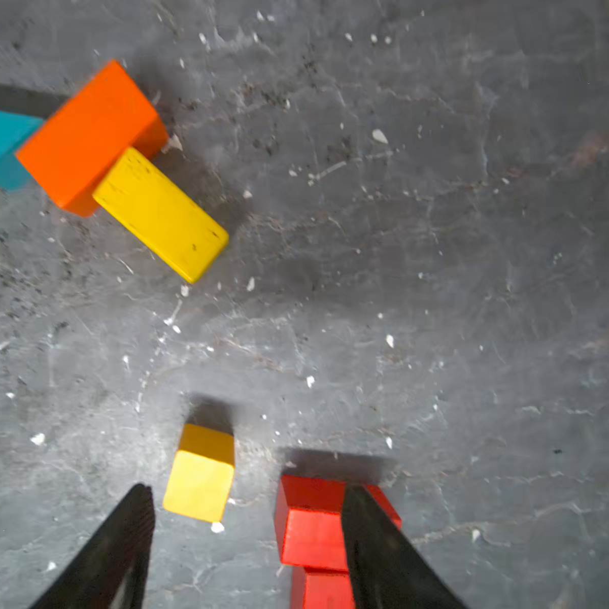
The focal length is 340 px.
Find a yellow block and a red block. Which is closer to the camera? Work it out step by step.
Yellow block: pixel (136, 193), depth ≈ 15.4 cm
Red block: pixel (308, 498), depth ≈ 18.2 cm
Depths: 15.4 < 18.2
Closer: yellow block
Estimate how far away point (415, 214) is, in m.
0.190
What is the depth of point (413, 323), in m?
0.195
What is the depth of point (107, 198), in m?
0.153
